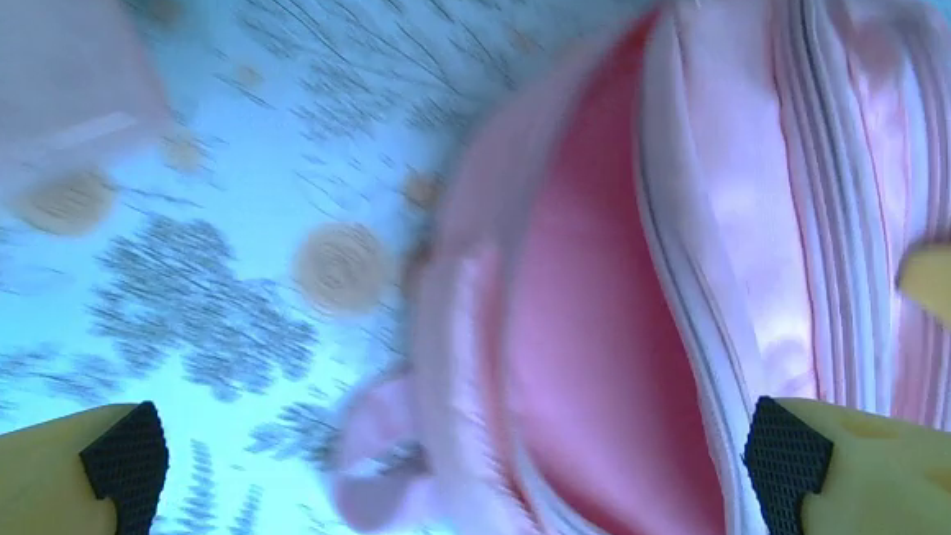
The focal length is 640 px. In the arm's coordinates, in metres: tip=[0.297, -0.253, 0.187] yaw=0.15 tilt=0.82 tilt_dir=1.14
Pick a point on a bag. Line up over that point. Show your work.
Bag: pixel (677, 228)
Where the gripper would land: (222, 369)
Gap right in the image ≈ 0.106 m
Gap up in the image ≈ 0.044 m
Image right, in the arm's axes = (cos(yaw), sin(yaw)) = (cos(0.15), sin(0.15)) = (0.989, 0.149)
Image up, in the arm's axes = (-sin(yaw), cos(yaw)) = (-0.149, 0.989)
Move = gap right × image right + gap up × image up = 0.106 × (0.989, 0.149) + 0.044 × (-0.149, 0.989) = (0.098, 0.059) m
New position = tip + move = (0.297, -0.253) + (0.098, 0.059) = (0.395, -0.194) m
Length of the move = √(0.098² + 0.059²) = 0.114 m
Lined up already (within 0.02 m)? 0.114 ≥ 0.02, so no
